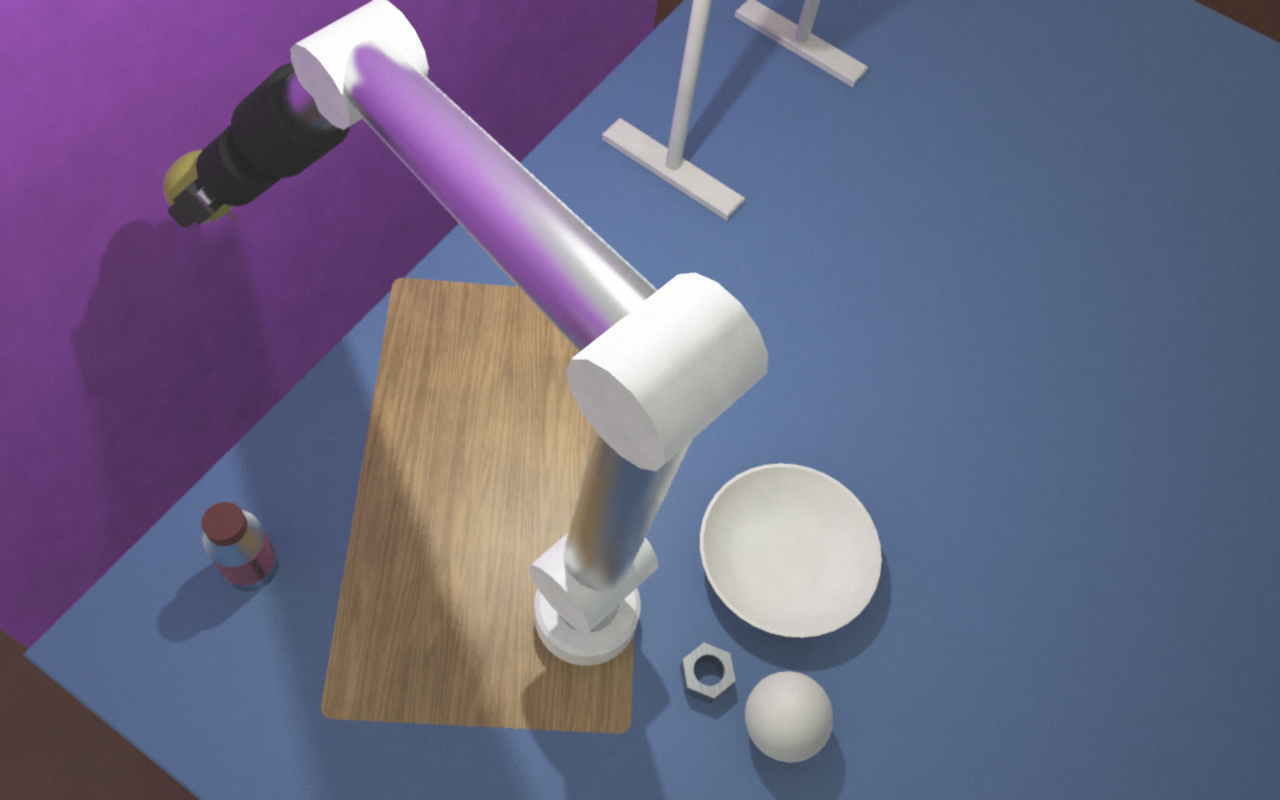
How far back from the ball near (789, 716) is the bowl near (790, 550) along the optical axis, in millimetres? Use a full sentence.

The offset in depth of the bowl near (790, 550) relative to the ball near (789, 716) is 129 mm.

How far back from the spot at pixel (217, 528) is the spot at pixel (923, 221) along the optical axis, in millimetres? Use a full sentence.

The offset in depth of the spot at pixel (923, 221) relative to the spot at pixel (217, 528) is 326 mm.

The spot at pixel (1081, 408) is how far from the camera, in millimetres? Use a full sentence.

Along the camera's viewing axis, the spot at pixel (1081, 408) is 1031 mm out.

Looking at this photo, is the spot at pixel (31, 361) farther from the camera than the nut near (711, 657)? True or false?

true

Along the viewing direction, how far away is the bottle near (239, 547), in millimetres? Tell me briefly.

The bottle near (239, 547) is at a depth of 811 mm.

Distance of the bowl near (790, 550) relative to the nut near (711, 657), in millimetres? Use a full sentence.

The vector from the nut near (711, 657) to the bowl near (790, 550) has a length of 121 mm.

